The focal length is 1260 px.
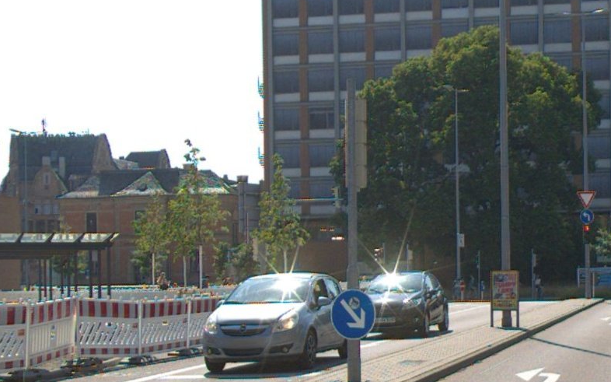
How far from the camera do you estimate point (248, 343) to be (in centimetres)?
1916

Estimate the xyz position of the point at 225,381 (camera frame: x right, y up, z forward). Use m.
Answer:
(-1.12, -2.56, 17.80)

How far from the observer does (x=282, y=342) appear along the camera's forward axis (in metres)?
19.1

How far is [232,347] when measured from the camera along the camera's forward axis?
18891 millimetres

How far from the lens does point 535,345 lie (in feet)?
79.6

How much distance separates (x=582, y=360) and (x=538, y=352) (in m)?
2.05

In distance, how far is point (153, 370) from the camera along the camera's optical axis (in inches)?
811

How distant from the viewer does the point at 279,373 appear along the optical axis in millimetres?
18752

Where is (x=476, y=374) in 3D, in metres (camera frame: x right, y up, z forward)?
(2.45, -2.50, 17.74)

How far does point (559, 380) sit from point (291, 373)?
4168 millimetres

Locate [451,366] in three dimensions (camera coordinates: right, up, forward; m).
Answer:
(2.11, -2.42, 18.01)

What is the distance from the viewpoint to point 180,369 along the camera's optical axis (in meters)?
20.7

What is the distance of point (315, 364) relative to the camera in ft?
64.1

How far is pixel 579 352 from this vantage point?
868 inches
